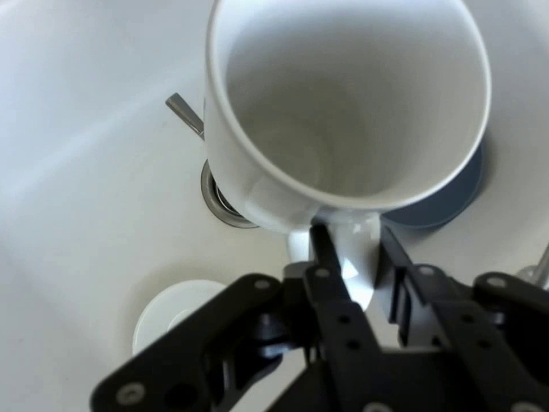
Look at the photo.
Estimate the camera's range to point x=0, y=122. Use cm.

It's roughly 41.2 cm from the lens.

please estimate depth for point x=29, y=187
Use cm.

Point x=29, y=187 sits about 47.0 cm away.

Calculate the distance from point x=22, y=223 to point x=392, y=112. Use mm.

They're about 429 mm apart.

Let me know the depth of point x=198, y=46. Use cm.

The camera is 51.3 cm from point x=198, y=46.

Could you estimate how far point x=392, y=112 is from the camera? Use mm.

The camera is 203 mm from point x=392, y=112.

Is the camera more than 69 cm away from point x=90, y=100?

no

